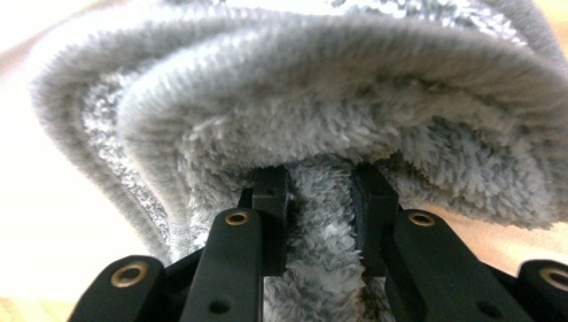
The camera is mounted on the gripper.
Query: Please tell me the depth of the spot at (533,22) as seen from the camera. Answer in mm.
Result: 74
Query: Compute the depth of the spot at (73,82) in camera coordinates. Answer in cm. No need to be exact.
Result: 9
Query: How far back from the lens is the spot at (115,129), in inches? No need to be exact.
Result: 4
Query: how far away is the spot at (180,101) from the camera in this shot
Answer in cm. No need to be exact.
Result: 8
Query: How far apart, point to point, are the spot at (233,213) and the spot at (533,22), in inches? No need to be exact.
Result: 4
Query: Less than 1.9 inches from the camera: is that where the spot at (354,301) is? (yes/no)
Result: no
